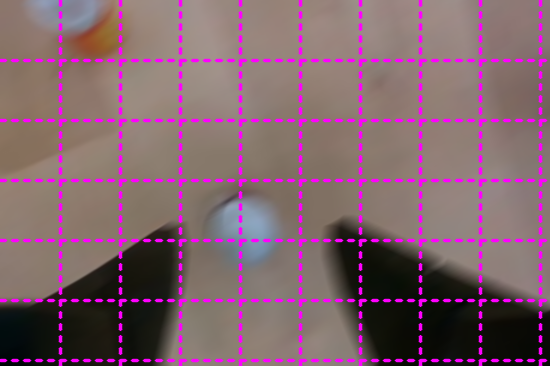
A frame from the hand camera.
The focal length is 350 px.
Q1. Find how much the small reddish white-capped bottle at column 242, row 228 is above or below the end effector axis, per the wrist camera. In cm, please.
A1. 0.8 cm up

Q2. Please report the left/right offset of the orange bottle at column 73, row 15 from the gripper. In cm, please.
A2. 4.9 cm left

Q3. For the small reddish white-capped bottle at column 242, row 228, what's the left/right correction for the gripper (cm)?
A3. 0.6 cm left

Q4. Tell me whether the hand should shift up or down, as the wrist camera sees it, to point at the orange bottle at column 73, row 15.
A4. up

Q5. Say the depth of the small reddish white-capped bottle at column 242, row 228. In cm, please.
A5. about 9.5 cm

